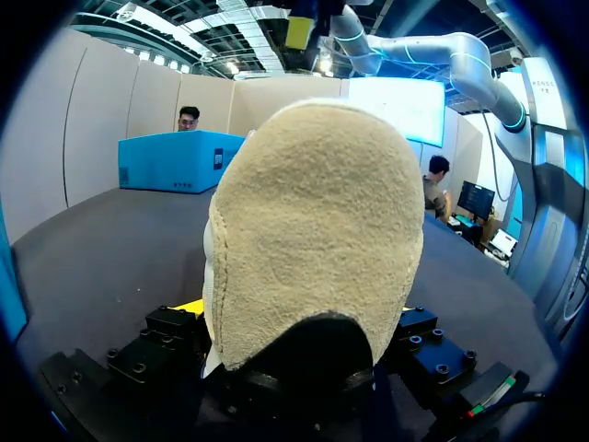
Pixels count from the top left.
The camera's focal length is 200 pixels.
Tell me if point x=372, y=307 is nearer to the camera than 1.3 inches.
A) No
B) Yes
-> A) No
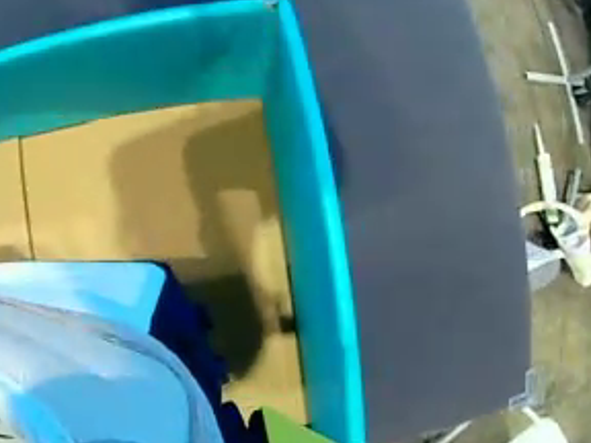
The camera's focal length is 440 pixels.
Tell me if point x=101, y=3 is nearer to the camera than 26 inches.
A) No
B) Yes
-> B) Yes
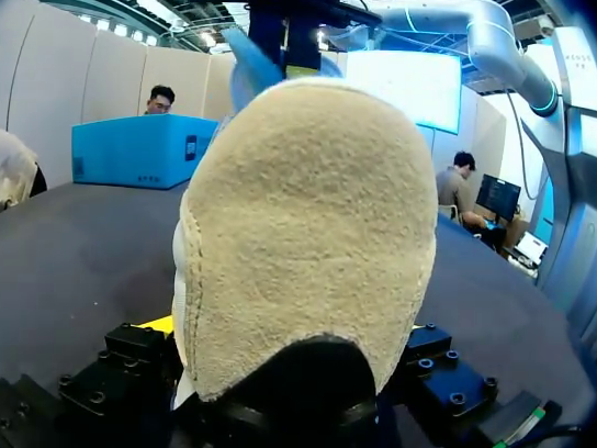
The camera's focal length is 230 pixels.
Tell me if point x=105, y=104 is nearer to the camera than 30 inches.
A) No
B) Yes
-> A) No
